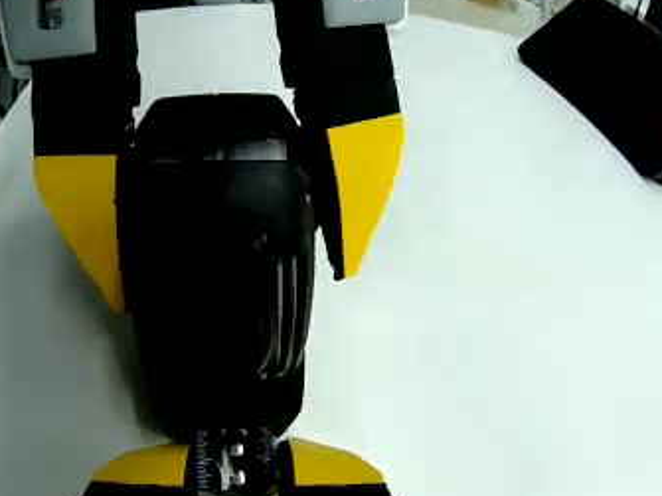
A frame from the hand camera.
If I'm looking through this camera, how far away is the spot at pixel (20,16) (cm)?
Around 6.5 cm.

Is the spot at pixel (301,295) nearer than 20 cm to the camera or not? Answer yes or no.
Yes.

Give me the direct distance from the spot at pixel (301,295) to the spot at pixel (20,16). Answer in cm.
Around 9.5 cm.

